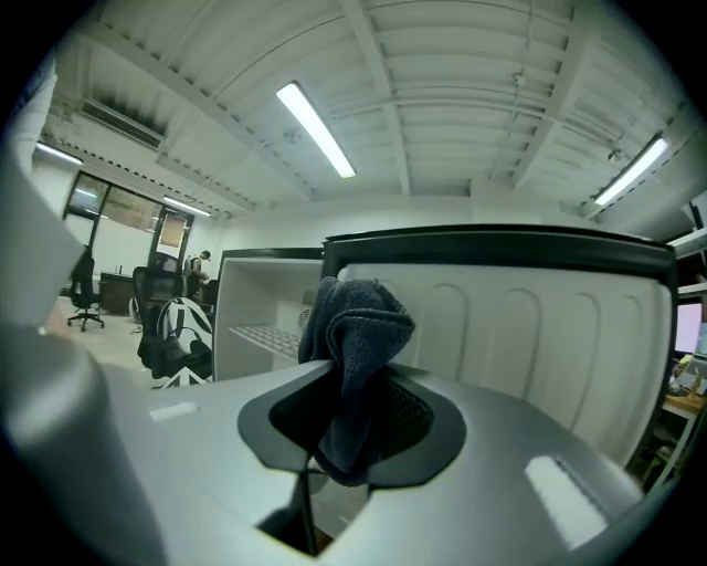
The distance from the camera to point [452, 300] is 12.9 cm.
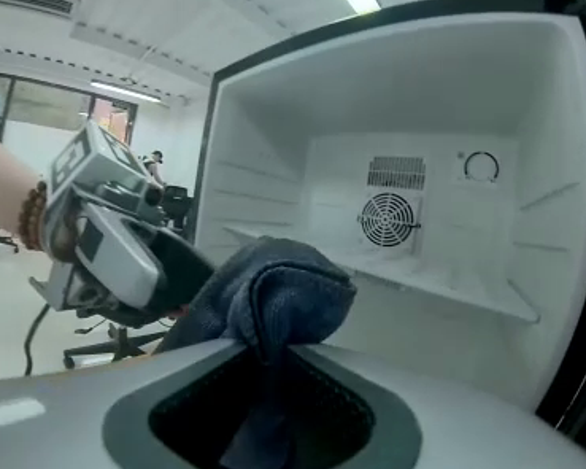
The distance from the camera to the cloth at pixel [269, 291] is 10.3 cm.
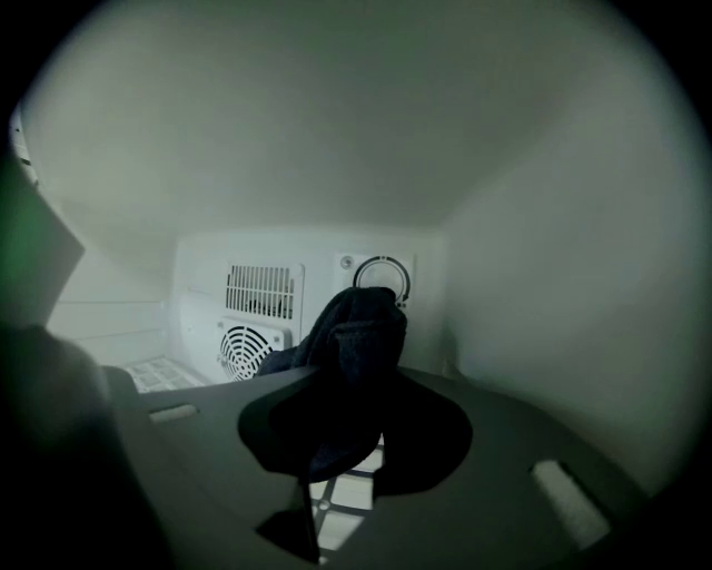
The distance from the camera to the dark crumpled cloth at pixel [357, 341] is 7.9 cm.
